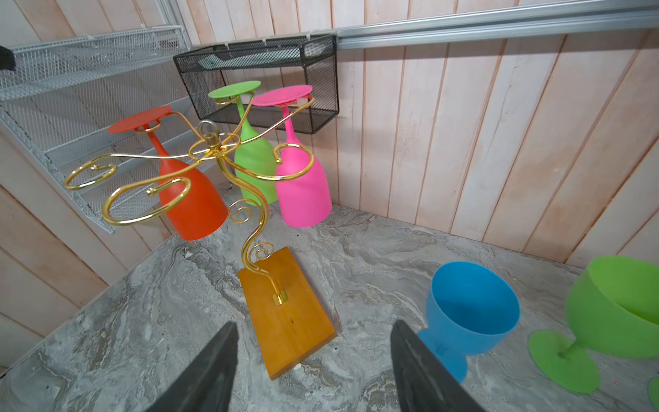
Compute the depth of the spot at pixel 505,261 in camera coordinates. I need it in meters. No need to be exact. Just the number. 0.46
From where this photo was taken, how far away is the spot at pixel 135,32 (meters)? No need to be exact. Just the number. 0.50
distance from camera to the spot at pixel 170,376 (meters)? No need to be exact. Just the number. 0.38
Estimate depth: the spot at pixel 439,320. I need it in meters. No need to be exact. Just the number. 0.25
